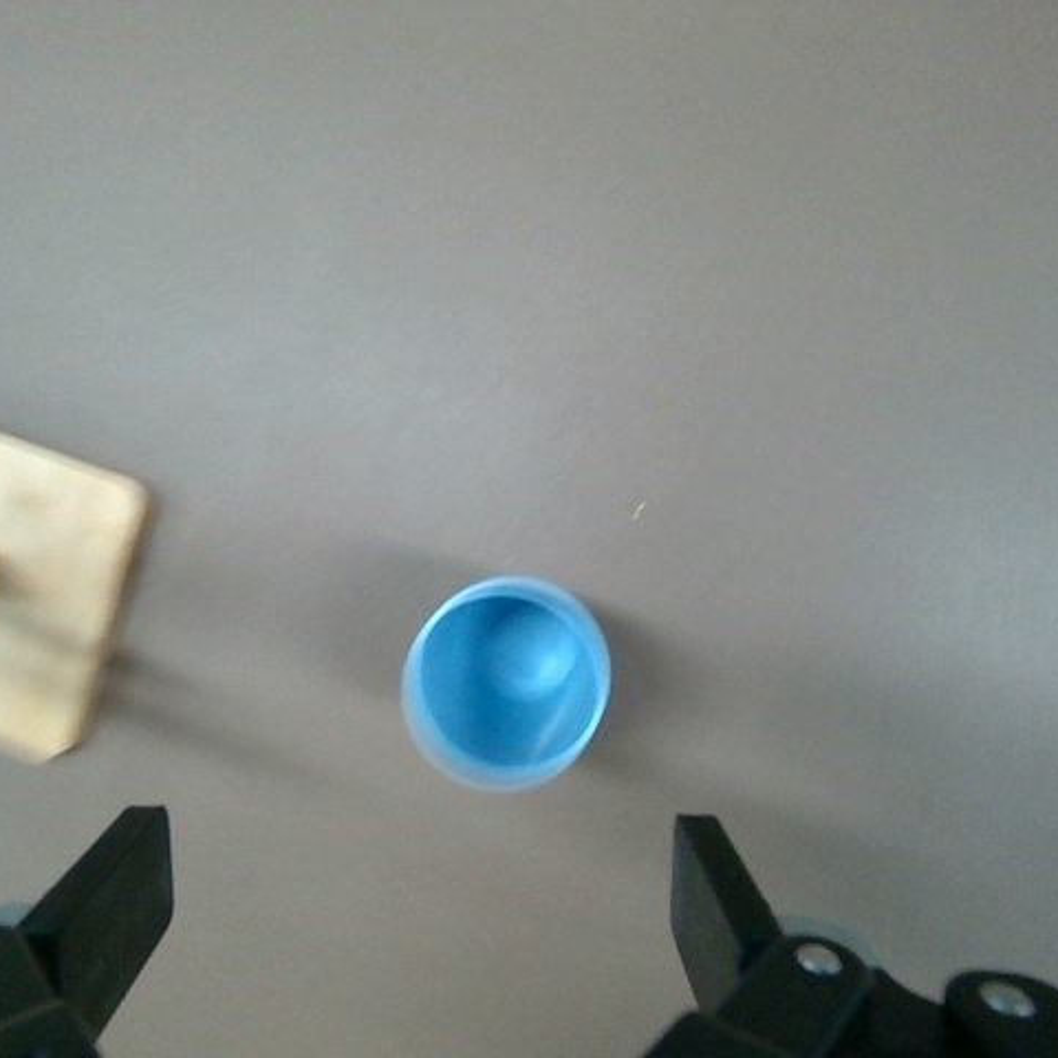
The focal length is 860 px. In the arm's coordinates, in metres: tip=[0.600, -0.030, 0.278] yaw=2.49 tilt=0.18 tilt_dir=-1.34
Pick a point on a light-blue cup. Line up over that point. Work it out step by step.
Light-blue cup: at (505, 682)
Going straight down, the gripper lands at: (532, 674)
Gap right in the image ≈ -0.014 m
Gap up in the image ≈ -0.005 m
Image right, in the arm's axes = (cos(yaw), sin(yaw)) = (cos(2.49), sin(2.49)) = (-0.795, 0.606)
Image up, in the arm's axes = (-sin(yaw), cos(yaw)) = (-0.606, -0.795)
Move = gap right × image right + gap up × image up = -0.014 × (-0.795, 0.606) + (-0.005) × (-0.606, -0.795) = (0.014, -0.005) m
Target = tip + move = (0.600, -0.030) + (0.014, -0.005) = (0.614, -0.035) m
Length of the move = √(0.014² + (-0.005)²) = 0.015 m
Lined up already (within 0.02 m)? 0.015 < 0.02, so yes
